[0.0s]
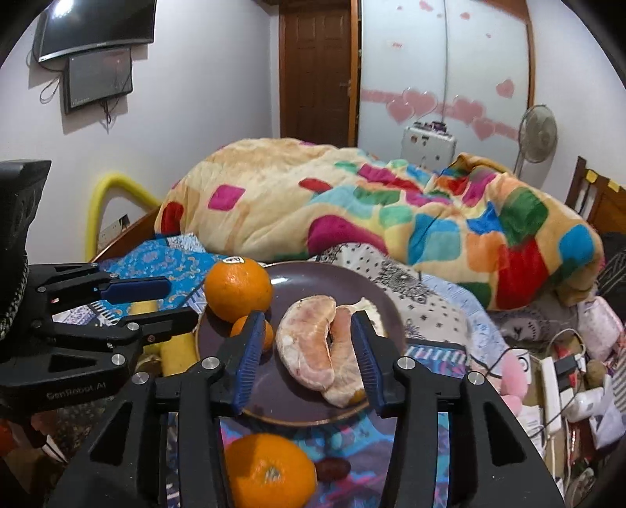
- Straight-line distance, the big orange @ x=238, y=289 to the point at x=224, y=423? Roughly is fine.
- 12cm.
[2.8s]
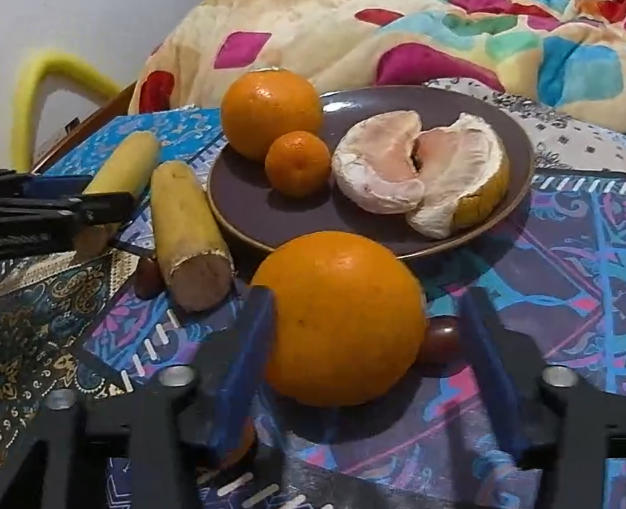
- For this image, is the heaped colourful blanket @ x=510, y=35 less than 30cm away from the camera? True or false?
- False.
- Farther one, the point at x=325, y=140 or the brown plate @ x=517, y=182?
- The point at x=325, y=140.
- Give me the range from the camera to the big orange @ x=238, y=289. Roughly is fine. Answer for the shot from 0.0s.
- 21cm.
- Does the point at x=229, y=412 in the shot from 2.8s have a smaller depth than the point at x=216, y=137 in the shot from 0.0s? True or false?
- True.
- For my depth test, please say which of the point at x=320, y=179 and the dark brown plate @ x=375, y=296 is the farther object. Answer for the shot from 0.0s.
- The point at x=320, y=179.
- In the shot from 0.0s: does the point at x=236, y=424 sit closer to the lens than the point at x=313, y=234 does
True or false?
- True.
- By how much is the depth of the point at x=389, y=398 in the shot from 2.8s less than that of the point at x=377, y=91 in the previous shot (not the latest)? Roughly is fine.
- 136cm.
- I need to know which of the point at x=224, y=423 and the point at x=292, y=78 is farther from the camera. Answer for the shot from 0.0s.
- The point at x=292, y=78.
